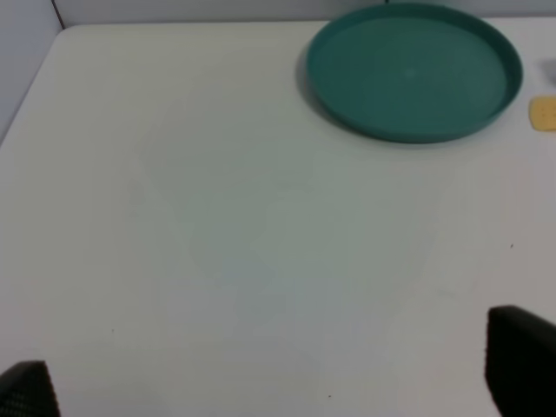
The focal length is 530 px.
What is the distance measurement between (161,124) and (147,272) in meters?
0.18

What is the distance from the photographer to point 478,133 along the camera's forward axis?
1.773ft

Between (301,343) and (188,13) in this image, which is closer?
(301,343)

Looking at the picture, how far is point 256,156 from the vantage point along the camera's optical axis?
1.718ft

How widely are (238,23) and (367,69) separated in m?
0.19

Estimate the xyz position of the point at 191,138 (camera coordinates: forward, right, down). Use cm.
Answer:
(54.2, -8.8, -6.8)

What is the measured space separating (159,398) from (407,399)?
172 millimetres

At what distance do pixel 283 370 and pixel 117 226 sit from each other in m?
0.20

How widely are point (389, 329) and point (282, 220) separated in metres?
0.13

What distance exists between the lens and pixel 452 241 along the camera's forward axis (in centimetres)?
45.5

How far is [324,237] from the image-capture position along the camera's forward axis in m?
0.46

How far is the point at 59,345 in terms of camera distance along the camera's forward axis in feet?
1.30

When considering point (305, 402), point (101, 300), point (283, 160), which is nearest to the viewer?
point (305, 402)

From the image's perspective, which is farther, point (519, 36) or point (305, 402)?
point (519, 36)

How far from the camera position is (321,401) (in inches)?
14.47

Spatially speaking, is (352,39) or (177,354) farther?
(352,39)

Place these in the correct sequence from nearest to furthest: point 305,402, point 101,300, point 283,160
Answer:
point 305,402 < point 101,300 < point 283,160

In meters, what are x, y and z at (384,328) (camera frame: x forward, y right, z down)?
(0.402, 0.081, 0.094)

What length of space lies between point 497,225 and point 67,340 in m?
0.36

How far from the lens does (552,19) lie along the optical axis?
0.67 meters

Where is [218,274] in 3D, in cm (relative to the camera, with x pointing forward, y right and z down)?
(43.5, -4.8, 5.8)

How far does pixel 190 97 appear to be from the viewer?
0.58m

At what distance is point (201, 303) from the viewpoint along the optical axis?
0.42 meters
